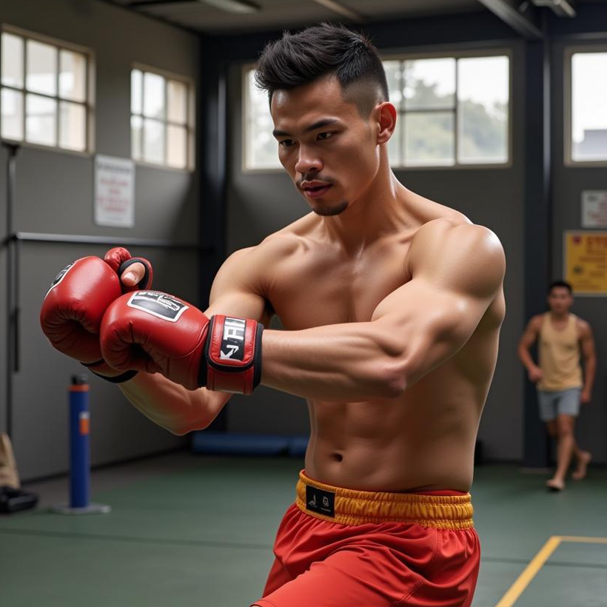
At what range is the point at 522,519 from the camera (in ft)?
25.8

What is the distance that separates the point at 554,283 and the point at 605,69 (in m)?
2.22

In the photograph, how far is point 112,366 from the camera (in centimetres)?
205

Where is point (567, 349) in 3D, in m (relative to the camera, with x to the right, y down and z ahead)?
(2.20, 0.39, 9.80)

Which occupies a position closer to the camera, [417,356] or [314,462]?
[417,356]

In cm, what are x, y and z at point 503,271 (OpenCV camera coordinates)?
(40, -6, 237)

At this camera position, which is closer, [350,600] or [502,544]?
[350,600]

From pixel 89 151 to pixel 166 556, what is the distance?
4464mm

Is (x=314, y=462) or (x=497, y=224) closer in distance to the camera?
(x=314, y=462)

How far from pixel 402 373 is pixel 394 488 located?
50 centimetres

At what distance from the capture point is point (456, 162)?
11020mm

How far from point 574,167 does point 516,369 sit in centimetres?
192

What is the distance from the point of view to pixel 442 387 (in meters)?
2.44

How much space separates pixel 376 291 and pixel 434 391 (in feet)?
0.83

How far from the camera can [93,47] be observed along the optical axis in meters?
10.0

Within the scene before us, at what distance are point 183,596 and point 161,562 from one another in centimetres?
81

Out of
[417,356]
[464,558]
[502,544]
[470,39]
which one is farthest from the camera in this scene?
[470,39]

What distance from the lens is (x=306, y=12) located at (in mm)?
10663

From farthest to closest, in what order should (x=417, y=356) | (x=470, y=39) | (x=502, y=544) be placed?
1. (x=470, y=39)
2. (x=502, y=544)
3. (x=417, y=356)

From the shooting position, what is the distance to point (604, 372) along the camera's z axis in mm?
10700

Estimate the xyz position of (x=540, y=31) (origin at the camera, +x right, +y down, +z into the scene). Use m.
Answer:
(2.08, -2.39, 10.36)

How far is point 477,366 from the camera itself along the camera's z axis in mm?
2465

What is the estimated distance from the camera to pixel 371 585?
7.60ft
